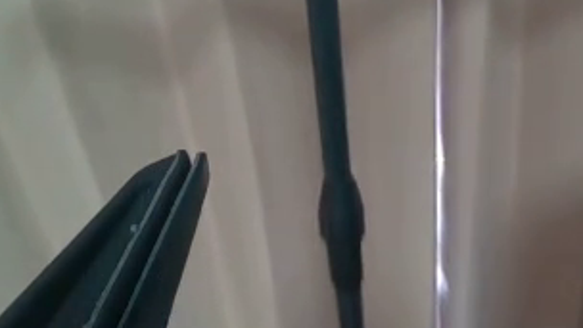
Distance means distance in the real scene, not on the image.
The point at (305,148) and the point at (238,277) are 177 millimetres apart.
Along the camera's viewing axis, the point at (305,148) is 681 millimetres out.
The point at (361,37) and the point at (179,89) sit about 180 millimetres from each other.
Measured from the camera, the point at (238,277) is 738 millimetres away.
In the real scene, the point at (33,27) and the point at (238,140) are separated by 205 millimetres, point to point.
Looking through the camera, the point at (361,37) is about 598 millimetres away.
Along the camera's viewing axis, the point at (238,140) is 648 millimetres out.
